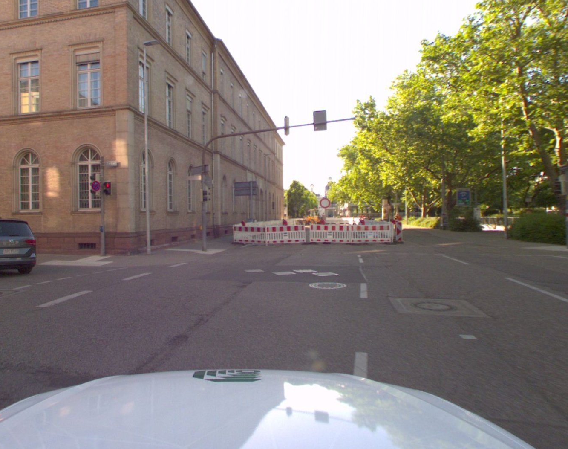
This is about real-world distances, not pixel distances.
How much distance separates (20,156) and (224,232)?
15202mm

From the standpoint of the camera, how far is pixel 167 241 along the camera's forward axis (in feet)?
64.8

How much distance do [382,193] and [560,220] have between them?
4729 cm

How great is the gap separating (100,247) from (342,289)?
11.6m

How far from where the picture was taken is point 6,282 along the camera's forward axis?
29.6 ft

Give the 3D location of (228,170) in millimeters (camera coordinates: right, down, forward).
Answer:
(-4478, -4089, 31406)

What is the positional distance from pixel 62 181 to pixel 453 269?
48.4ft

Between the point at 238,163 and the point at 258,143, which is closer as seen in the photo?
the point at 238,163

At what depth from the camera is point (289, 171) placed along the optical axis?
70.2m

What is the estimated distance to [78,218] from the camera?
1622 cm

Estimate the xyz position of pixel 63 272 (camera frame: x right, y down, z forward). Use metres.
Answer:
(-6.43, 1.38, 11.17)

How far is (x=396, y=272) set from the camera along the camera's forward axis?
1090cm

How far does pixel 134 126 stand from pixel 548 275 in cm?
1455

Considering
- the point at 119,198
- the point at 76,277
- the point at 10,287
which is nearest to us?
the point at 10,287

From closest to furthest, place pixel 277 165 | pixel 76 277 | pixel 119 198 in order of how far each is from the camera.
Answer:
pixel 76 277 → pixel 119 198 → pixel 277 165

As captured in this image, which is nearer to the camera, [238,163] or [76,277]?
[76,277]

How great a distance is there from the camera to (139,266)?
504 inches

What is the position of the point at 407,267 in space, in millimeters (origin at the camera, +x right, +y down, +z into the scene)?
(3289, 1155, 12192)

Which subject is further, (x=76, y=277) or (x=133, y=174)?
(x=133, y=174)

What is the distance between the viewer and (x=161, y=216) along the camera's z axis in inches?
760

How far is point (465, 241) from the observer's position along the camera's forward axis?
2543cm

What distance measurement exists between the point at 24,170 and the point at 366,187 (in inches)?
2469

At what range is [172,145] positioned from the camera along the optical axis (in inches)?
816
